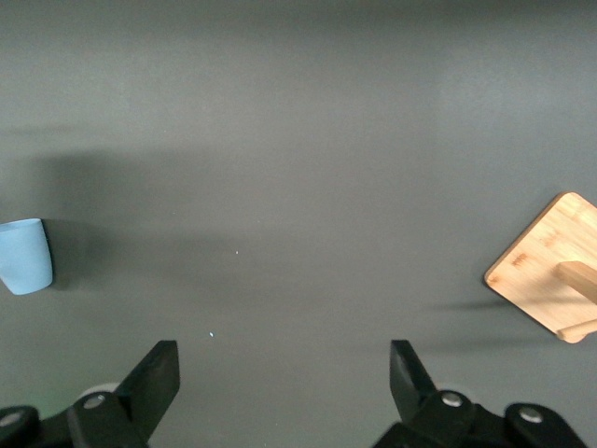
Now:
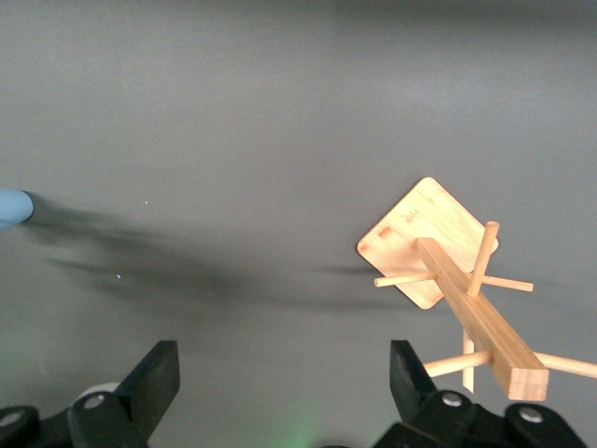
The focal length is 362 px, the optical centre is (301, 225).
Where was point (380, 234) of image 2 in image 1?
[513, 263]
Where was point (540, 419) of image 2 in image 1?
on the gripper
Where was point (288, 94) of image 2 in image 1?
[393, 116]
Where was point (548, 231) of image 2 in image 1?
out of view
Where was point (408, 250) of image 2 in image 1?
[548, 278]
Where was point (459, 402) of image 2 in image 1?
on the gripper
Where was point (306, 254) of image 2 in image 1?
[424, 292]
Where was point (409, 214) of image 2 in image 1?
[549, 236]
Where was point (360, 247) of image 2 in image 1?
[490, 280]
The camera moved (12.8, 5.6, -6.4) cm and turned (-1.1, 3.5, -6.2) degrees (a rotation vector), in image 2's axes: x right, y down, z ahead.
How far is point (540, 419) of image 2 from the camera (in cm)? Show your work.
Same point in image 1: it moves with the camera, so can't triangulate
Estimated depth ≈ 9.3 cm
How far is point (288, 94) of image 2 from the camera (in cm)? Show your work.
Same point in image 1: (393, 116)
Lens distortion: small
Without the rotation = (393, 116) rotated by (1.1, -3.5, 6.2) degrees = (382, 119)
Disparity in x = 382 - 288 = 94 px
Pixels from centre = 382 - 301 = 81 px
Depth = (focal length * move right - pixels from centre * move ahead) / disparity = (362 * 12.8 - 81 * (-6.4)) / 94 = (4633.6 - (-518.4)) / 94 = 5152 / 94 = 54.8 cm
